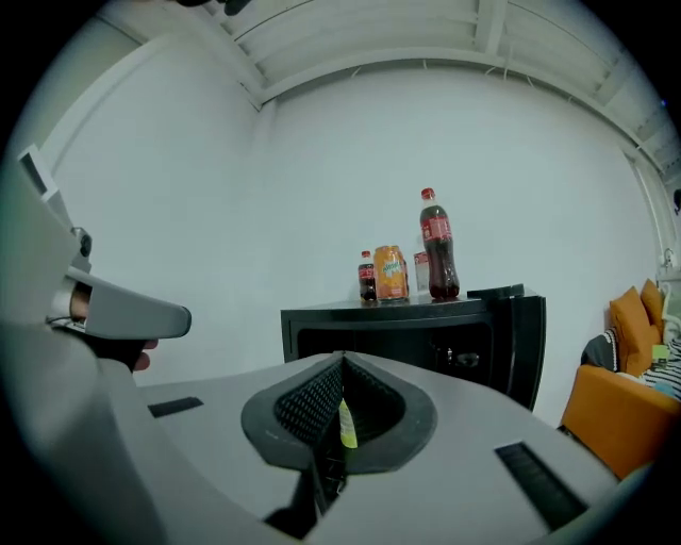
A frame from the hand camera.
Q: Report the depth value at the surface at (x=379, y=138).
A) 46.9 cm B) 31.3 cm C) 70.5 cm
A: C
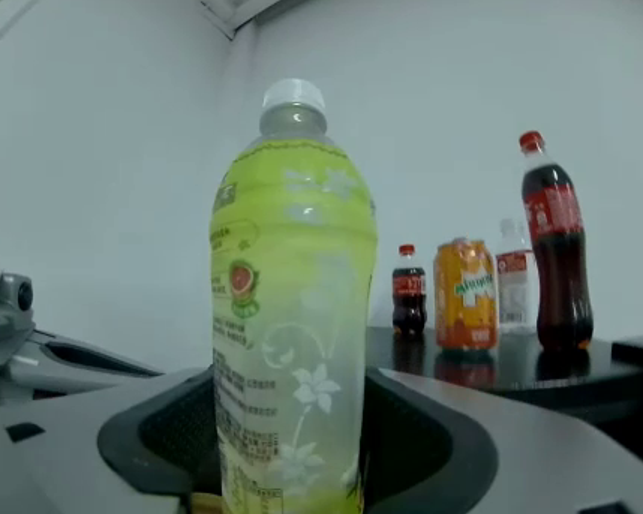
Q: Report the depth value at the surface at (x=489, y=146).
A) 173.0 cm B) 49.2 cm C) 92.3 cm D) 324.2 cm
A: B
